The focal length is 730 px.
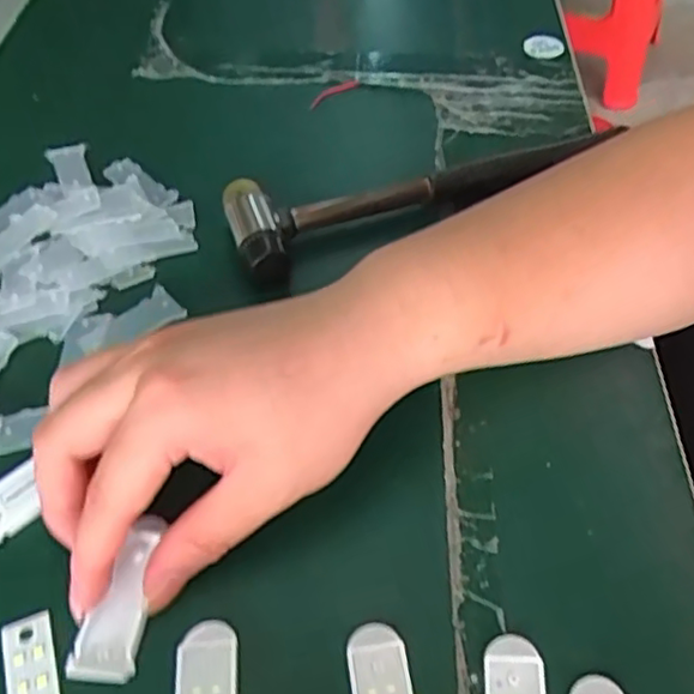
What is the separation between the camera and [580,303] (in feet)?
0.958

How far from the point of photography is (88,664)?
10.16 inches

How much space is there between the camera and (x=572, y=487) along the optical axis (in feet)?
0.972

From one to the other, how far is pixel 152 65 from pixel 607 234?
0.339 m

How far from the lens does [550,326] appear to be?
0.292 m

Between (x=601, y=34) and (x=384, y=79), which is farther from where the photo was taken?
(x=601, y=34)

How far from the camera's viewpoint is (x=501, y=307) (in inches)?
10.96

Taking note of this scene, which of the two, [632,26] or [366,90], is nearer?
[366,90]

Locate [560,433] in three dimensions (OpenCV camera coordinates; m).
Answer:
(0.092, 0.037, 0.310)

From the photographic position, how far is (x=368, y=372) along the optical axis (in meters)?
0.261

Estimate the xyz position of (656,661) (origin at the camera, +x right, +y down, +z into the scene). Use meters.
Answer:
(0.109, 0.111, 0.255)

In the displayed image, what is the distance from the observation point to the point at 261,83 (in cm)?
48.0

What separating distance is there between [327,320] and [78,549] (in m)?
0.116

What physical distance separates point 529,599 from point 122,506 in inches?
5.82

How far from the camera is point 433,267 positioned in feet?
0.927

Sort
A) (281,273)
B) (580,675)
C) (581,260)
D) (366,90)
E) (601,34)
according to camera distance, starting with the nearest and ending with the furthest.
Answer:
1. (580,675)
2. (581,260)
3. (281,273)
4. (366,90)
5. (601,34)

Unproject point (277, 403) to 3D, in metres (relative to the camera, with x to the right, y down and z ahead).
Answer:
(-0.023, 0.019, 0.251)

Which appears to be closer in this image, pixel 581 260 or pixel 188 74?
pixel 581 260

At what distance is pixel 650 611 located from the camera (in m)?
0.266

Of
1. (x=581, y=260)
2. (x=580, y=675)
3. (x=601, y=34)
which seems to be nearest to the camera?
(x=580, y=675)

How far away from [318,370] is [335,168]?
0.920 feet

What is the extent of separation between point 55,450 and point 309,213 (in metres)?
0.175

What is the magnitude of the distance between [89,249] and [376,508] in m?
0.194
